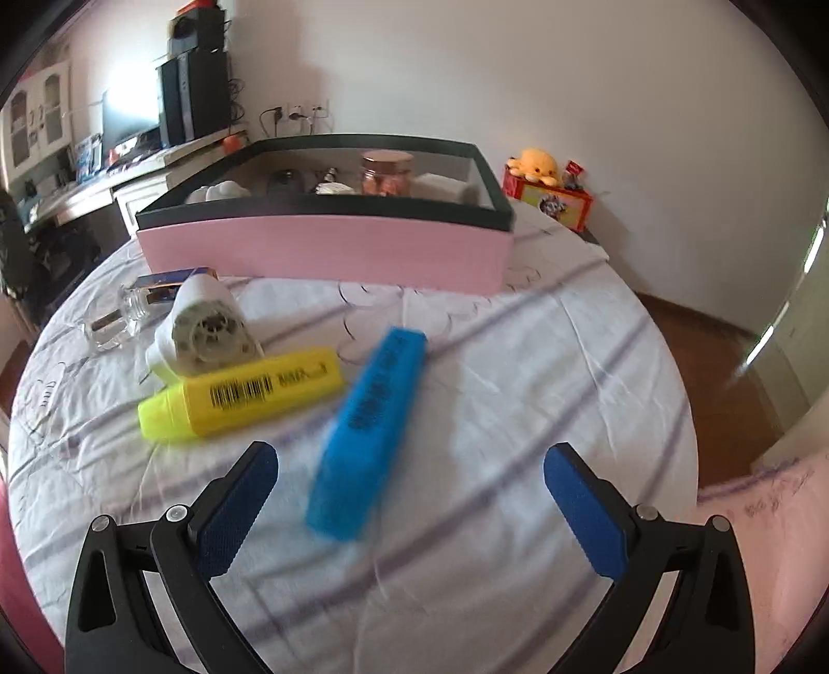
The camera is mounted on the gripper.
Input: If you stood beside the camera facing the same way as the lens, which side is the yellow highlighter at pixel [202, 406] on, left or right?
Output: Left
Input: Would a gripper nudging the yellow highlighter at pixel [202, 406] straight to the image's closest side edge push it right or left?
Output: Left
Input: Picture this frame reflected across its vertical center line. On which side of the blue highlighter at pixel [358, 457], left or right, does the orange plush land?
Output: Left
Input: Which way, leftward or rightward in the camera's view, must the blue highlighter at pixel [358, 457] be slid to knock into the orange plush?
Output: Rightward
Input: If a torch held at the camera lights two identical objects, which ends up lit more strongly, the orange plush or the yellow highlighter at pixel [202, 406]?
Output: The yellow highlighter
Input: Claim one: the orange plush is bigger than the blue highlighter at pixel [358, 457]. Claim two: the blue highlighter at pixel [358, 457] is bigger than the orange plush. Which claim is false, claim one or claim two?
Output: Claim two
